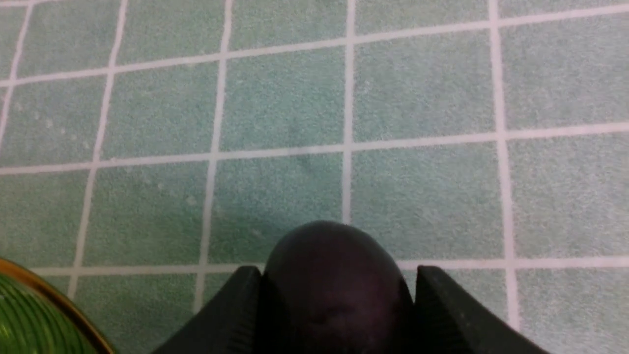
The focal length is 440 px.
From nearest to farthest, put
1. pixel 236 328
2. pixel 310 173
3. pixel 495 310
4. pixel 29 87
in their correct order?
pixel 236 328
pixel 495 310
pixel 310 173
pixel 29 87

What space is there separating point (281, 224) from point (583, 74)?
0.103 metres

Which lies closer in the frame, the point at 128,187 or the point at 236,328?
the point at 236,328

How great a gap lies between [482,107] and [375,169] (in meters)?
0.038

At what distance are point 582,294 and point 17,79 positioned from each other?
21.7cm

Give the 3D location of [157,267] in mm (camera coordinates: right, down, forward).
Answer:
(-54, 27, 147)

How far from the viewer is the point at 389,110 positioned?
14.6 cm

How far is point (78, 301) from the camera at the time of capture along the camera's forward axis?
0.149m

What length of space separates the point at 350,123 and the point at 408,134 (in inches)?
0.76

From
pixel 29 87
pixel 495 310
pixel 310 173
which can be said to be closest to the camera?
pixel 495 310

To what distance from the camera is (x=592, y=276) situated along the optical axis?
0.397ft

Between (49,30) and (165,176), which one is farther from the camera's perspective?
(49,30)

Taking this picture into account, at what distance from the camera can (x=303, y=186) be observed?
0.474 feet

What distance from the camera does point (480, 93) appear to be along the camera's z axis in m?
0.141

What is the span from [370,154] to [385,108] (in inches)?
0.64

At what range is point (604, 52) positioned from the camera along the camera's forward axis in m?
0.136

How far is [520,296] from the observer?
0.123 meters

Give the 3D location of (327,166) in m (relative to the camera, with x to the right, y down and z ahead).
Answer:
(0.001, -0.006, 0.145)

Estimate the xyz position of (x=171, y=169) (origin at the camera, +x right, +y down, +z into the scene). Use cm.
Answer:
(-5.3, -0.5, 15.5)

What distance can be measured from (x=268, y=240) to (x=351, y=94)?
5.6 cm

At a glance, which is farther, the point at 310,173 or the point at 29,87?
the point at 29,87

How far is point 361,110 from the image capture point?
0.148 meters

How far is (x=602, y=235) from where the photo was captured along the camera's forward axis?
0.123 meters
